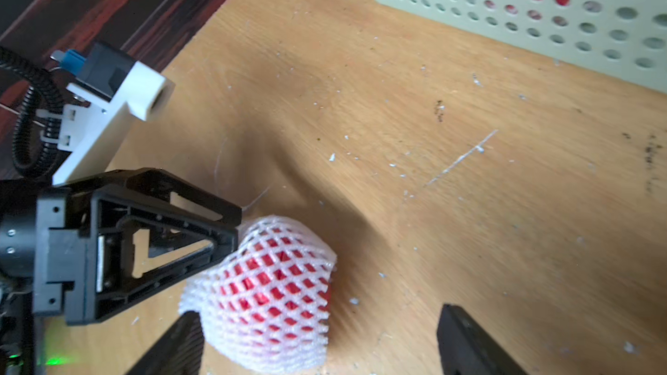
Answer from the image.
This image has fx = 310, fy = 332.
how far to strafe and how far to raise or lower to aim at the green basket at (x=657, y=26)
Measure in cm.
right 16.9 cm, up 6.9 cm
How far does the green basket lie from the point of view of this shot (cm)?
roughly 15.4 cm
